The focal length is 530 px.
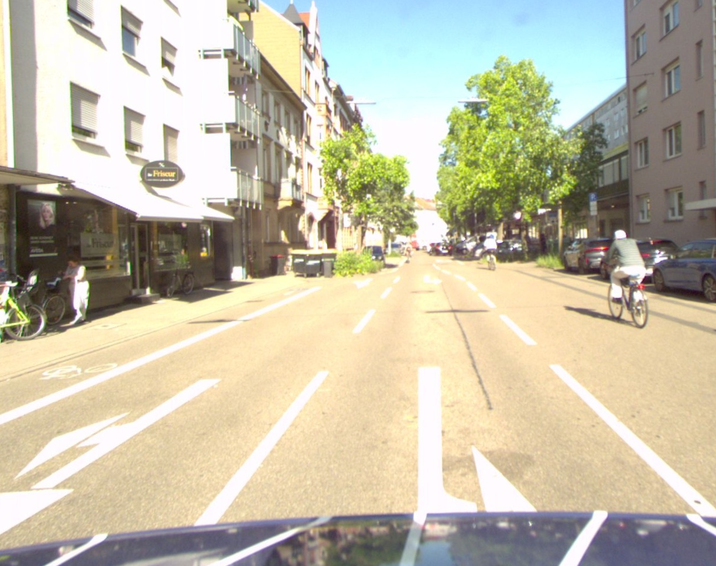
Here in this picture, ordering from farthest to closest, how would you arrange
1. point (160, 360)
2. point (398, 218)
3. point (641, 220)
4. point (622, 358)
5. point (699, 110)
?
point (398, 218), point (641, 220), point (699, 110), point (160, 360), point (622, 358)

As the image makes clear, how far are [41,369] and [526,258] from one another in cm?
3115

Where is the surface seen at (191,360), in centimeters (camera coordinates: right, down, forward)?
(-250, 117, 880)

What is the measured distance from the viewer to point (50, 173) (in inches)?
494

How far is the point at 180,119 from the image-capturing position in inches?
740

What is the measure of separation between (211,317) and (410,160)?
1787 cm

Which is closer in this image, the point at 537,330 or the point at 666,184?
the point at 537,330

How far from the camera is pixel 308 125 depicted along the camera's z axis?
38.6 meters

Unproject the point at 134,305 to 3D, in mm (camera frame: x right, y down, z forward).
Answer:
(-6010, 553, 15733)

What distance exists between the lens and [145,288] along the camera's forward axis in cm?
1997

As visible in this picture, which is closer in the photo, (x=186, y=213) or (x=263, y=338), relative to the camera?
(x=263, y=338)

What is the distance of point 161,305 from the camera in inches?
654

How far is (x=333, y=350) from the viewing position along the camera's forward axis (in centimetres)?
870

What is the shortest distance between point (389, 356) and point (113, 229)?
10417mm

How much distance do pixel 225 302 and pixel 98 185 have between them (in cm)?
496

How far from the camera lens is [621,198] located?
27.8 m

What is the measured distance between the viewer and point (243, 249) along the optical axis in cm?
2472

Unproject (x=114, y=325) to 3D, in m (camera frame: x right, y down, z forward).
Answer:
(-5.38, 0.91, 12.96)

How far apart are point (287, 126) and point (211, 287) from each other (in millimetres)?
15640

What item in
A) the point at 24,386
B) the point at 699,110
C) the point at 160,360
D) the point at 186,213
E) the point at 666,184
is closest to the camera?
the point at 24,386

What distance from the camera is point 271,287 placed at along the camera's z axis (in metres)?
22.1

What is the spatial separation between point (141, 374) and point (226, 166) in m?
13.4
